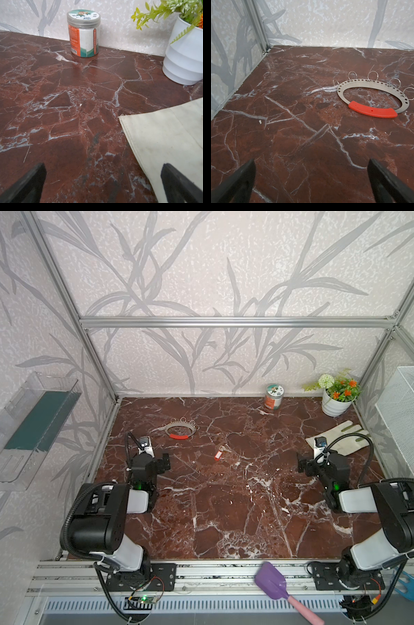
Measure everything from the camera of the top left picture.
<question>Is the cream cloth glove near (193,140) on the left or right of the gripper as seen in the photo?</question>
<answer>Right, as far as I can tell.</answer>
<question>The cream cloth glove near (193,140) — how far ahead of the fingertips along the approach axis, in metres?</question>
<answer>Estimated 0.079 meters.</answer>
